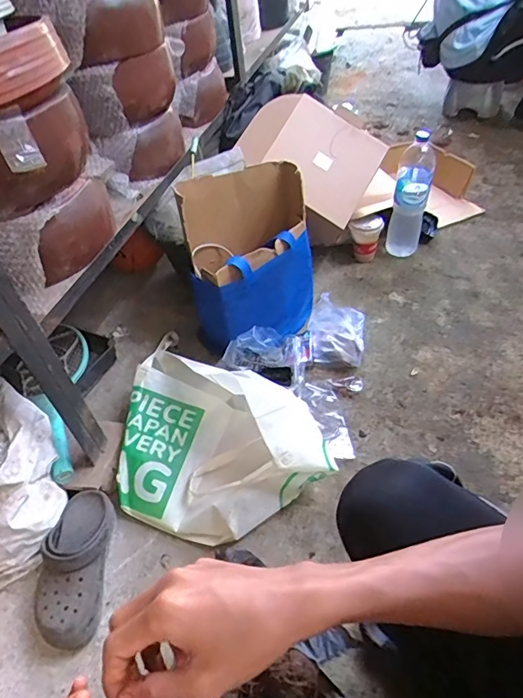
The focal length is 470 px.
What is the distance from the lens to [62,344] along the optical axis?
1.128 meters

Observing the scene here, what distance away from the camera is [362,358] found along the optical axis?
1.019 m

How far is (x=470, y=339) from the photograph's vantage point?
1067 millimetres

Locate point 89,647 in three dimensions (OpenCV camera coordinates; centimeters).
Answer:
(-25.9, 44.8, 70.3)

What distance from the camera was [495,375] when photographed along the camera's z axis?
38.99 inches

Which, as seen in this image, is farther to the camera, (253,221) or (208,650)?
(253,221)

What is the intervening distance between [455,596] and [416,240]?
43.11 inches

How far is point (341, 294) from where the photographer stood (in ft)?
3.905

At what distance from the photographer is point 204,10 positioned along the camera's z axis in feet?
4.488

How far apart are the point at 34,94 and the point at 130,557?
2.431 feet

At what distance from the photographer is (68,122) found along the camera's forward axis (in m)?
0.778

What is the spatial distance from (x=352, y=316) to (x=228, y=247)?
334mm

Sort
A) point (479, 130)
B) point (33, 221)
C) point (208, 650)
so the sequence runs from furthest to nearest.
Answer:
1. point (479, 130)
2. point (33, 221)
3. point (208, 650)

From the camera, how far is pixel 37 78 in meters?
0.663

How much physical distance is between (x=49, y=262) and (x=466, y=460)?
812 mm

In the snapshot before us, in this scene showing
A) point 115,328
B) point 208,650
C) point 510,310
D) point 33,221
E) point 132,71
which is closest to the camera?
point 208,650

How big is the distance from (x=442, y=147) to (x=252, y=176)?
0.873 meters

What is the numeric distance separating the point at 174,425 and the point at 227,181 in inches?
20.93

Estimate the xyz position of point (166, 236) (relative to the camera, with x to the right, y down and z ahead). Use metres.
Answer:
(-0.234, -0.275, 1.148)

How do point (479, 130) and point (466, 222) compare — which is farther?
point (479, 130)

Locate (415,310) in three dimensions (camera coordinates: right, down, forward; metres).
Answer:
(0.379, -0.094, 1.148)

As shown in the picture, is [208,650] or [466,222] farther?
[466,222]

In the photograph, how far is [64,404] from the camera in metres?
0.773
